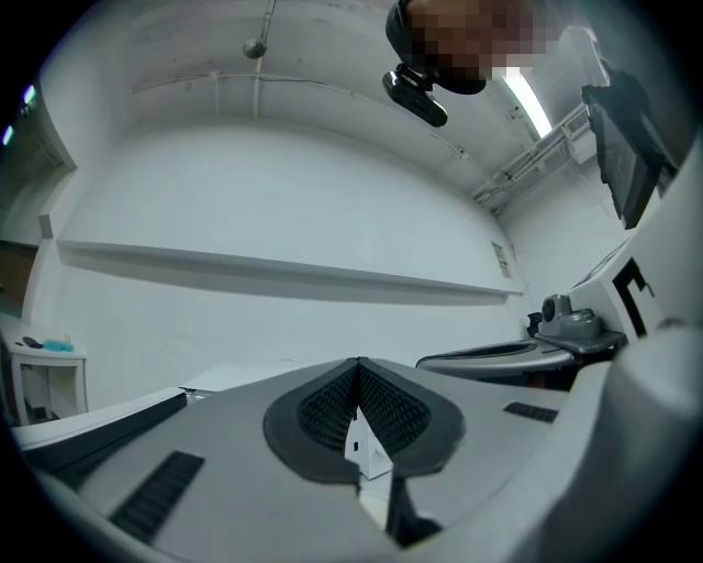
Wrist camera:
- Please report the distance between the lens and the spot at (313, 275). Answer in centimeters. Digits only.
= 96.1
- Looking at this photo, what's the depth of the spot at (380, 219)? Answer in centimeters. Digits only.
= 111.8
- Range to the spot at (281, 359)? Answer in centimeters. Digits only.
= 75.5
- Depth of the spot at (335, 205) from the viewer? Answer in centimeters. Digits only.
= 101.1
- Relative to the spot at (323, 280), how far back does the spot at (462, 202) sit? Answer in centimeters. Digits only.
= 88.5
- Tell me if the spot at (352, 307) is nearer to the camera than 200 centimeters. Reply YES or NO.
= YES
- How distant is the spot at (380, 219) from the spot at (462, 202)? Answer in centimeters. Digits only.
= 159.8
